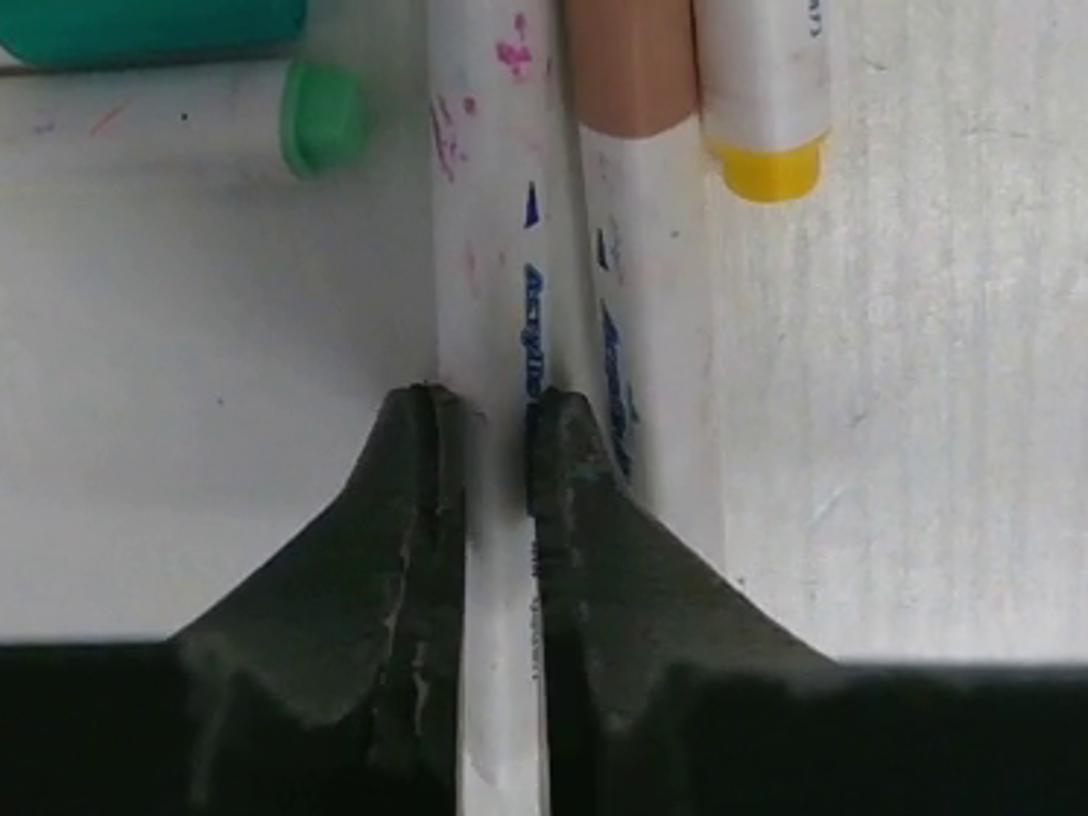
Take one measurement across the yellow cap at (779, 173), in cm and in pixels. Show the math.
Real span ≈ 1.0 cm
Edge pixels: (722, 177), (821, 171)
Span in pixels = √((821 − 722)² + (177 − 171)²) = 99 px
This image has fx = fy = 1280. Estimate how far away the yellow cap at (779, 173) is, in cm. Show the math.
Distance from the camera = focal length × real span / span in pixels = 1280 × 1.0 / 99 = 12.9 cm
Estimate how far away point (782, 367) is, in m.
0.15
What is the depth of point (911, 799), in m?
0.03
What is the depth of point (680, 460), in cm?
14.7
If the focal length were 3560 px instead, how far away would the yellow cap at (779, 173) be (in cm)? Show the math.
Distance from the camera = focal length × real span / span in pixels = 3560 × 1.0 / 99 = 36.0 cm
